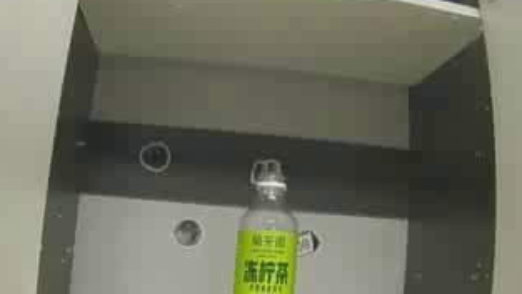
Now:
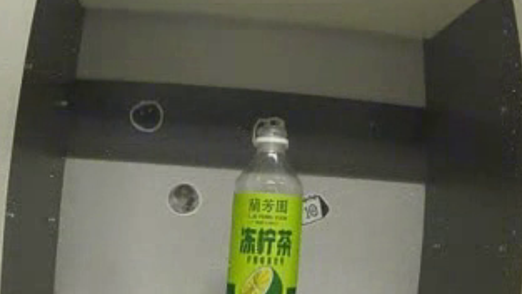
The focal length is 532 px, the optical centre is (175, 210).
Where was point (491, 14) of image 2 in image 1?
[468, 65]
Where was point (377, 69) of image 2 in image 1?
[366, 114]
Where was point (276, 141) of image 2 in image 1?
[274, 184]
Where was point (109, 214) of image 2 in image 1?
[120, 246]
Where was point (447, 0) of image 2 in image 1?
[430, 52]
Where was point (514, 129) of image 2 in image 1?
[486, 171]
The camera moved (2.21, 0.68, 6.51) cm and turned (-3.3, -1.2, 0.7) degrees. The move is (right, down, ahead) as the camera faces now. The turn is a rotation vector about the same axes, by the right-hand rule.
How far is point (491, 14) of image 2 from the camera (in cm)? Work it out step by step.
In image 1: (468, 65)
Lens distortion: too large to triangulate
Estimated depth ≈ 46.4 cm
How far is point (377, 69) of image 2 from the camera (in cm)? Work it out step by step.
In image 1: (366, 114)
Lens distortion: too large to triangulate
Estimated depth ≈ 65.7 cm
